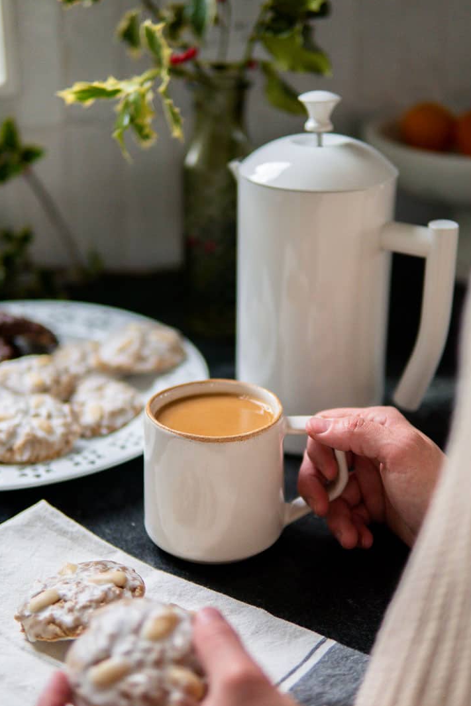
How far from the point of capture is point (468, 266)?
1257 millimetres

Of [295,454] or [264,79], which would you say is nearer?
[295,454]

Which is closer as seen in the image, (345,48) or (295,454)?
(295,454)

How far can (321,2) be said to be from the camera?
101cm

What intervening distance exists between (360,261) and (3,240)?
0.63 meters

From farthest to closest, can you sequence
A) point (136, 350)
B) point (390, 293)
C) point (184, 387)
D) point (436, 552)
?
point (390, 293) → point (136, 350) → point (184, 387) → point (436, 552)

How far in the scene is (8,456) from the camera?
845 mm

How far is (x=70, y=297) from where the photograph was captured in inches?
53.4

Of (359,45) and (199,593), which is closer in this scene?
(199,593)

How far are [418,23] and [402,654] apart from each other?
3.74 ft

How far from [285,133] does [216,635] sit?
1023mm

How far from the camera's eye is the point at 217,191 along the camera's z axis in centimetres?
116

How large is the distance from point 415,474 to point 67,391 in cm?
42

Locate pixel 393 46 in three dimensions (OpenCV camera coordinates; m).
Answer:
(0.25, -0.49, 1.40)

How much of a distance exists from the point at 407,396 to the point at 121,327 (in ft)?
1.30

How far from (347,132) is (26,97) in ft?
1.69

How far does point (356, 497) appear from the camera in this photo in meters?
0.82

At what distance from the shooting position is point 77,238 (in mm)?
1392

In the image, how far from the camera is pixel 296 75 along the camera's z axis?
4.42 feet

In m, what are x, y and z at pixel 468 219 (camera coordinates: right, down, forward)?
(0.34, -0.19, 1.28)

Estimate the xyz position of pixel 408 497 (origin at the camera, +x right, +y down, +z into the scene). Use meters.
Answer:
(0.15, 0.12, 0.74)

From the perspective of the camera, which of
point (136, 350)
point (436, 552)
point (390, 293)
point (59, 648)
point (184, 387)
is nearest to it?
point (436, 552)

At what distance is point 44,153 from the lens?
4.11 feet
